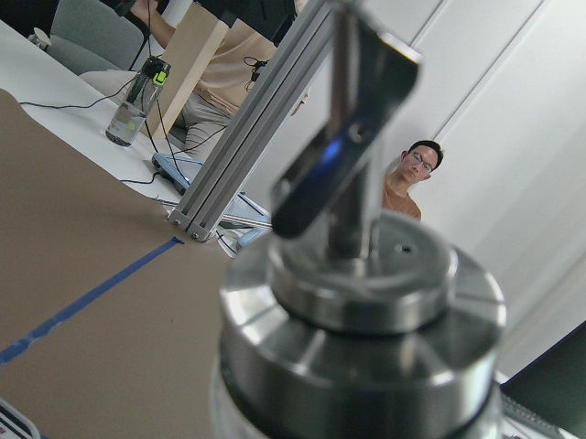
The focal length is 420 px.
### The surface at column 526, row 63 and the surface at column 189, row 134: which one is nearer to the camera?
surface at column 189, row 134

### Next, the distance between the surface at column 532, row 82 and the surface at column 9, row 196. (in cm) Number only.
247

### am i right that the surface at column 336, row 142 is further from camera than the surface at column 38, row 174
(Y/N)
N

### Can you measure the surface at column 336, row 142 to the surface at column 526, row 63 (cm)? Number only.
254

